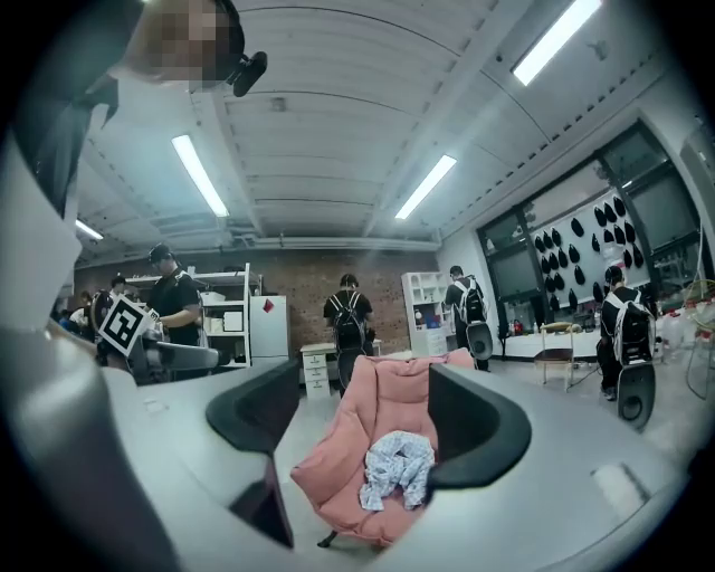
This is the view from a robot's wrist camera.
Q: What's the distance from my viewpoint to the chair seen at (375,415)?
A: Approximately 0.72 m
Q: Of point (423,346) and point (248,350), which one is farther from the camera?
A: Point (423,346)
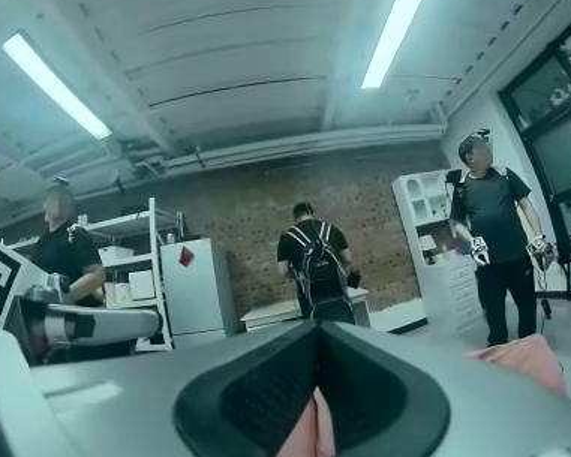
Q: What's the distance from my viewpoint to point (257,258)?
A: Approximately 2.71 m
Q: Of point (358,41) and point (375,129), which one is farther from the camera?
A: Point (375,129)
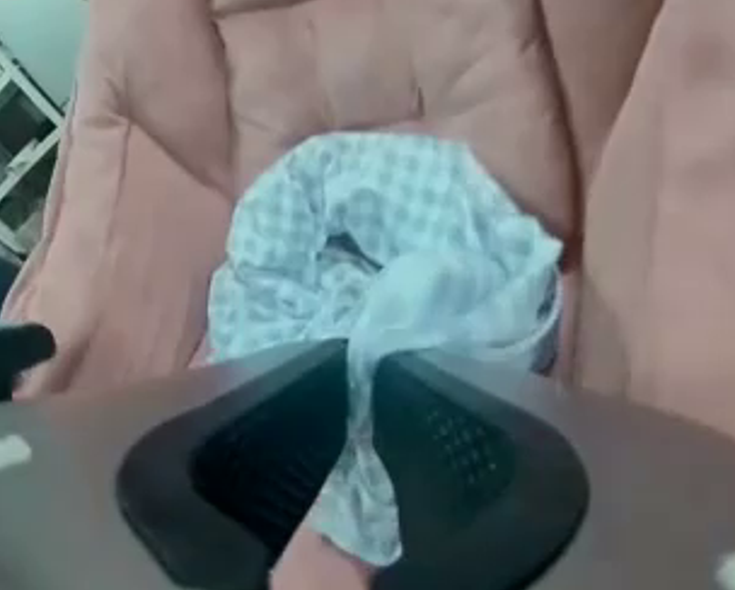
Q: What's the distance from my viewpoint to point (66,143)?
A: Approximately 0.31 m
Q: Of point (574,204) and point (95,385), which one is farther from the camera?
A: Point (95,385)
